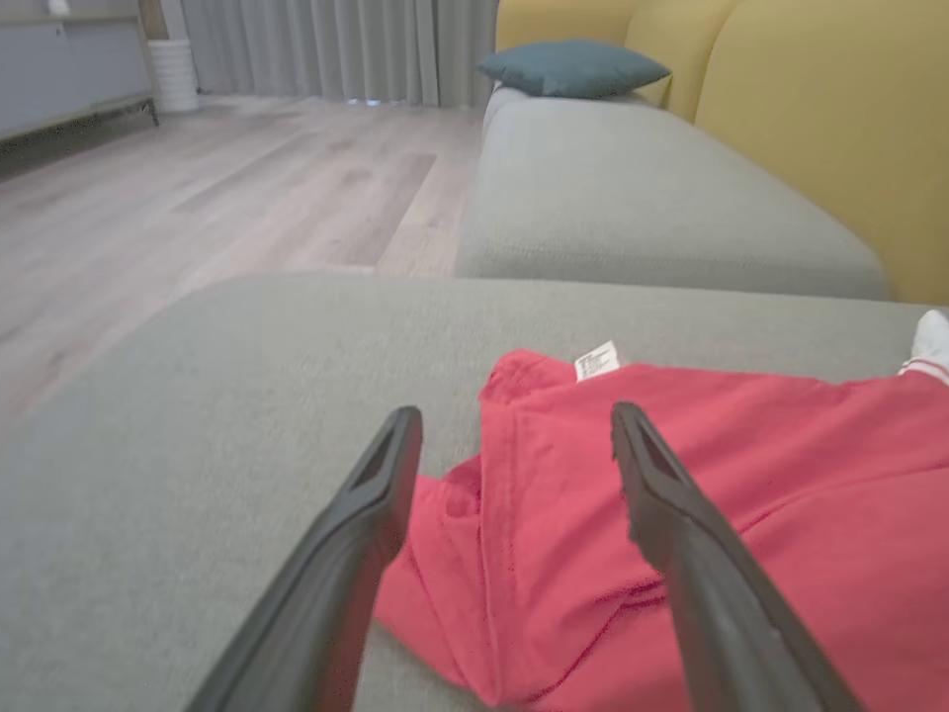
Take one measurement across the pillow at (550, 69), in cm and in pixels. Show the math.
True size: about 63.6 cm
Edges: (478, 69), (668, 69)
Size in pixels = 668 - 478 = 190 px
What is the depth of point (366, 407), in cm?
26.8
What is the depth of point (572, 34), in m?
2.34
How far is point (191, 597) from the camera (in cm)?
18.1
